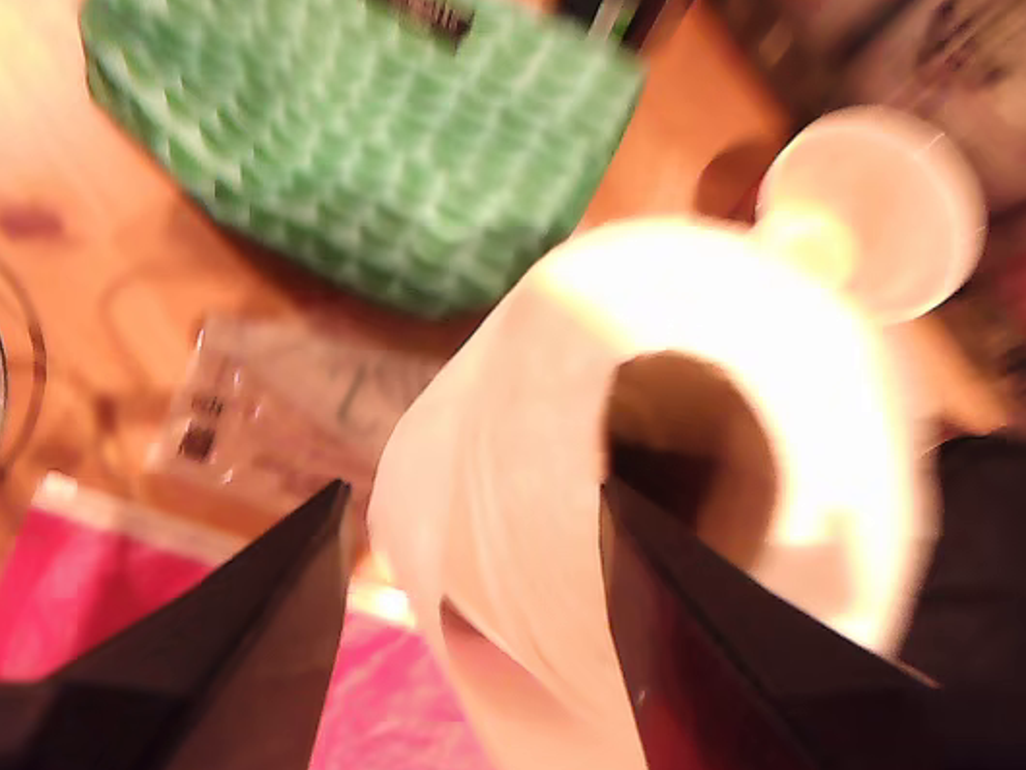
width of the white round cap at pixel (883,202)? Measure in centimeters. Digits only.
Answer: 8.2
